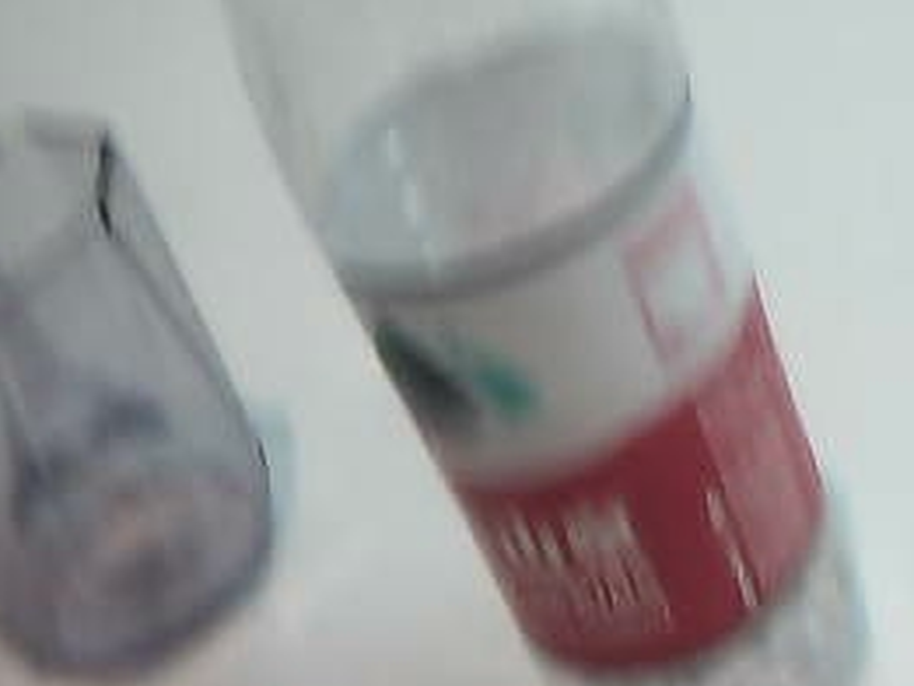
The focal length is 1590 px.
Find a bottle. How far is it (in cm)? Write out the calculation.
Location: (520, 229)
Edge pixels: (292, 192), (677, 43)
Apparent span = sqrt((677 - 292)^2 + (192 - 43)^2) = 413 px
True span ≈ 6.2 cm
Distance from the camera = focal length * true span / apparent span = 1590 * 6.2 / 413 = 23.9 cm
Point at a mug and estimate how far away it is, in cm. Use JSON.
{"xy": [29, 407], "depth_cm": 32.0}
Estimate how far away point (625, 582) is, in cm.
26.6
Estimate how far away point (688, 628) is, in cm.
27.3
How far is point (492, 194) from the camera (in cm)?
22.5
